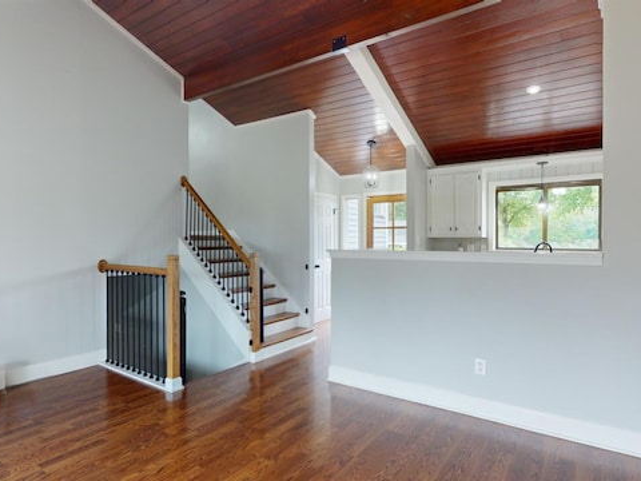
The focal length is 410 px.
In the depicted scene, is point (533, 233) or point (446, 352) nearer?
point (446, 352)

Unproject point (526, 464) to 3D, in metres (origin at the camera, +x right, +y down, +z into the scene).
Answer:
(1.22, 1.33, 2.48)

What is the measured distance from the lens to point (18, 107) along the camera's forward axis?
3.59m

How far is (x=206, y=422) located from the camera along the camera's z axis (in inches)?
115

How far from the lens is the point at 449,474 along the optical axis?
2.35 m

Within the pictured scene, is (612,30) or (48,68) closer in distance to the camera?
(612,30)

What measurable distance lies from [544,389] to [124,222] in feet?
14.0

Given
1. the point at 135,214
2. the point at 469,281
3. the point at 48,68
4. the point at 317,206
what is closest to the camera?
the point at 469,281

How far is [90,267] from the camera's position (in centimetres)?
418

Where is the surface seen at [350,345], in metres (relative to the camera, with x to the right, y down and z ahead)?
(0.27, 0.97, 3.76)

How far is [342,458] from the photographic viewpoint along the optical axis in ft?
8.15

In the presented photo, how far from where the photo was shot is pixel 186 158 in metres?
5.24

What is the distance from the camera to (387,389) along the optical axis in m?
3.52

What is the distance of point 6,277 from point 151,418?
1.95 metres

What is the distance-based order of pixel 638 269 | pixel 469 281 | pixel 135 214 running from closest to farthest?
pixel 638 269, pixel 469 281, pixel 135 214

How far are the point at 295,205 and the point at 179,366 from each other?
272 cm

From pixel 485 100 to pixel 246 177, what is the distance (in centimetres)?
337

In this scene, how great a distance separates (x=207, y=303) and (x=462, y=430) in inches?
128

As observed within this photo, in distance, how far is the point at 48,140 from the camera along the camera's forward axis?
12.5 feet

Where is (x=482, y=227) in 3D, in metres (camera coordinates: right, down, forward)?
(2.11, -0.16, 5.42)

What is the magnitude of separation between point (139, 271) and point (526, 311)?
335cm

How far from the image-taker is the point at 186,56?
468cm

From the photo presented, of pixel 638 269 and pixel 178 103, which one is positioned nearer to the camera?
pixel 638 269
